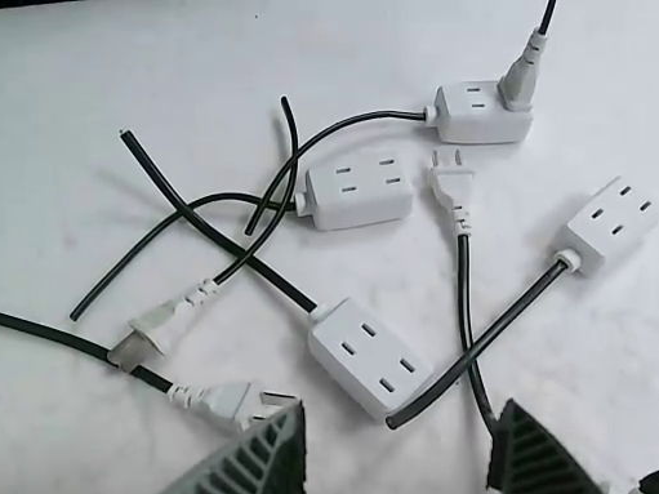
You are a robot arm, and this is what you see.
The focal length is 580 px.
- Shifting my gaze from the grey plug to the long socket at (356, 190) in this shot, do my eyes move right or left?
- Left.
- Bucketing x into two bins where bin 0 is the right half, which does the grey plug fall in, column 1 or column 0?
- Column 0.
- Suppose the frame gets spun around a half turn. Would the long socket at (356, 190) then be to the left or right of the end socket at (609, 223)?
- Right.
